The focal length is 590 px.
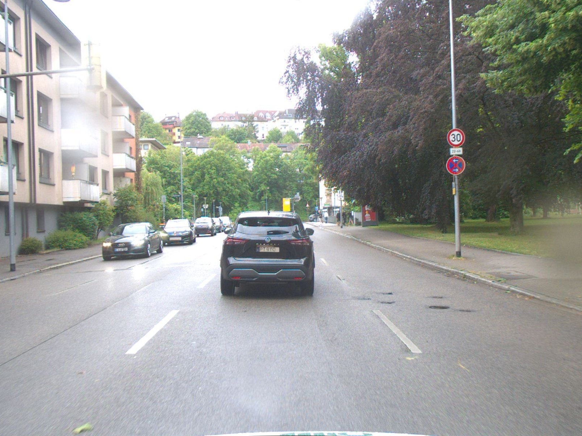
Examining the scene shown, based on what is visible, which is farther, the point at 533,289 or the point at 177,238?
the point at 177,238

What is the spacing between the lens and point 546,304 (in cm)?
1001

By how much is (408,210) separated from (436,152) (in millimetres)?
11610

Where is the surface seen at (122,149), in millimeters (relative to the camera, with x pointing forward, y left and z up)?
(48054, 13770, 5314)

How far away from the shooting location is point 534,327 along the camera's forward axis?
8.00 meters

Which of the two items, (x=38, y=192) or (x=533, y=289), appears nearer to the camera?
(x=533, y=289)

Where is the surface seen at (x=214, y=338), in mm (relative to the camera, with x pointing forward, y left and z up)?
(7461, 968, -1458)

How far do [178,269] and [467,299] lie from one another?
9.54m

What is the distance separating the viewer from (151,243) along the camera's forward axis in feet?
82.2

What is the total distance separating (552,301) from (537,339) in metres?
3.61

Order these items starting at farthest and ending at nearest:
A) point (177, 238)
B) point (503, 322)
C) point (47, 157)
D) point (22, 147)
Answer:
point (177, 238) > point (47, 157) > point (22, 147) > point (503, 322)

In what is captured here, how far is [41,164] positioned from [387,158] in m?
19.0

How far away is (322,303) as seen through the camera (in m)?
10.4

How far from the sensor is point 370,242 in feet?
103

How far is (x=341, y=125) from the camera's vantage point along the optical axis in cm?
4646

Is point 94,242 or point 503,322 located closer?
point 503,322

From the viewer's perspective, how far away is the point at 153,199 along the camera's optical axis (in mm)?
67847

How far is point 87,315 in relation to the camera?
9.39 meters

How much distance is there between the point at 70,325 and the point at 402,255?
53.4 feet

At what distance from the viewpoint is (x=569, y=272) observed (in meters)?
13.8

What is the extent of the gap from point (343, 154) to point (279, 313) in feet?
116

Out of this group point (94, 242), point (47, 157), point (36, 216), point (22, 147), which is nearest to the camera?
point (22, 147)

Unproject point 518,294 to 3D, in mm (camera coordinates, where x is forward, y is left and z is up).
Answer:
(11473, -4455, -1437)
